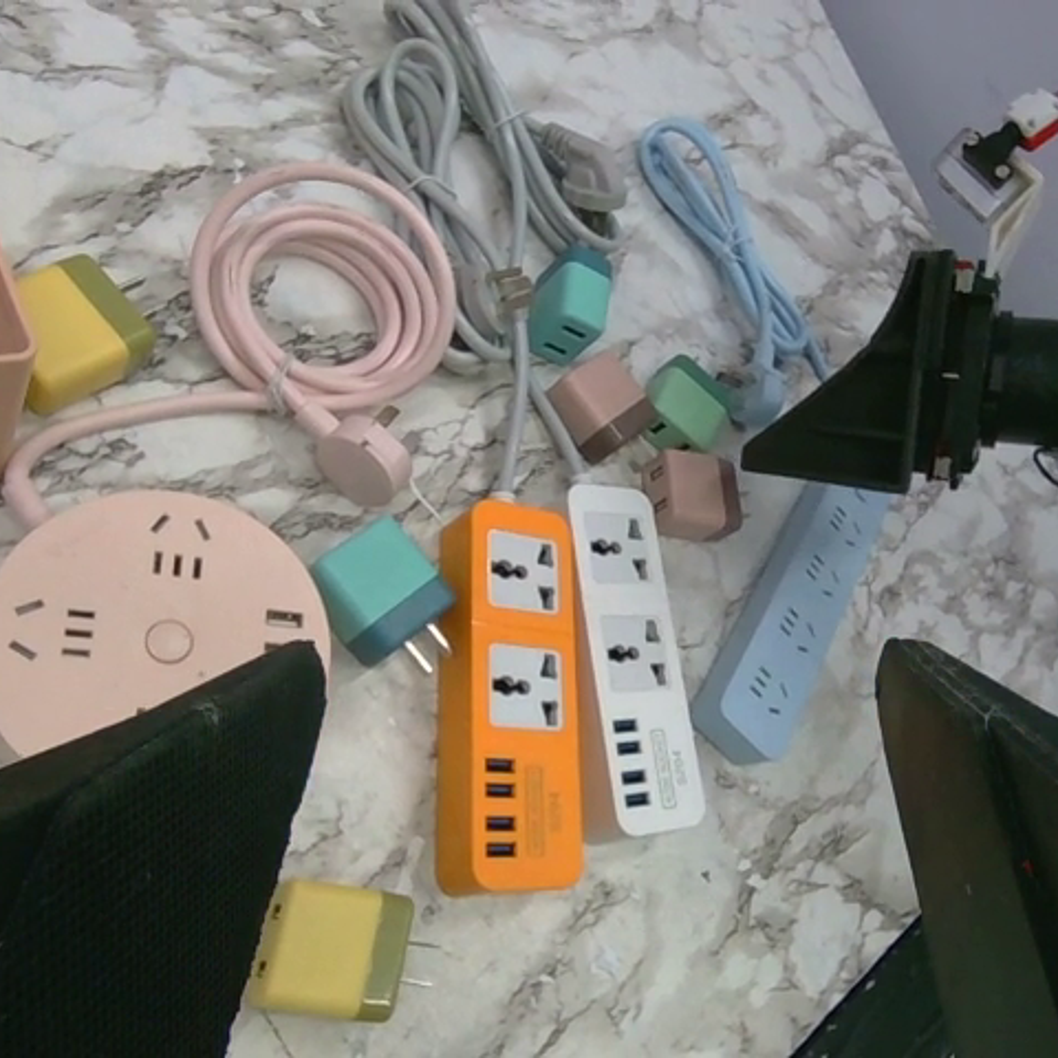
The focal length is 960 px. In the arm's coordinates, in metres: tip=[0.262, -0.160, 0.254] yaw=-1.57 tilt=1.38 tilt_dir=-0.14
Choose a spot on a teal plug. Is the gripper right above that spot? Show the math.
Teal plug: at (576, 285)
Where the gripper would land: (200, 847)
Gap right in the picture ~ 0.113 m
Gap up in the picture ~ 0.270 m
Picture right, in the arm's axes = (cos(yaw), sin(yaw)) = (cos(-1.57), sin(-1.57)) = (0.001, -1.000)
Picture up, in the arm's axes = (-sin(yaw), cos(yaw)) = (1.000, 0.001)
Move = gap right * picture right + gap up * picture up = 0.113 * (0.001, -1.000) + 0.270 * (1.000, 0.001) = (0.270, -0.113) m
New position = tip + move = (0.262, -0.160) + (0.270, -0.113) = (0.532, -0.273) m
Distance to move = sqrt(0.270**2 + (-0.113)**2) = 0.293 m
Lined up (within 0.02 m)? 0.293 >= 0.02, so no
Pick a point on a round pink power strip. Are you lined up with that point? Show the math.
Round pink power strip: at (153, 589)
Where the gripper would land: (200, 847)
Gap right in the picture ~ -0.037 m
Gap up in the picture ~ 0.076 m
Picture right, in the arm's axes = (cos(yaw), sin(yaw)) = (cos(-1.57), sin(-1.57)) = (0.001, -1.000)
Picture up, in the arm's axes = (-sin(yaw), cos(yaw)) = (1.000, 0.001)
Move = gap right * picture right + gap up * picture up = -0.037 * (0.001, -1.000) + 0.076 * (1.000, 0.001) = (0.076, 0.037) m
New position = tip + move = (0.262, -0.160) + (0.076, 0.037) = (0.338, -0.123) m
Distance to move = sqrt(0.076**2 + 0.037**2) = 0.085 m
Lined up (within 0.02 m)? 0.085 >= 0.02, so no
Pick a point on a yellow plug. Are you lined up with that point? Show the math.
Yellow plug: at (95, 340)
Where the gripper would land: (200, 847)
Gap right in the picture ~ -0.073 m
Gap up in the picture ~ 0.162 m
Picture right, in the arm's axes = (cos(yaw), sin(yaw)) = (cos(-1.57), sin(-1.57)) = (0.001, -1.000)
Picture up, in the arm's axes = (-sin(yaw), cos(yaw)) = (1.000, 0.001)
Move = gap right * picture right + gap up * picture up = -0.073 * (0.001, -1.000) + 0.162 * (1.000, 0.001) = (0.162, 0.073) m
New position = tip + move = (0.262, -0.160) + (0.162, 0.073) = (0.424, -0.087) m
Distance to move = sqrt(0.162**2 + 0.073**2) = 0.178 m
Lined up (within 0.02 m)? 0.178 >= 0.02, so no
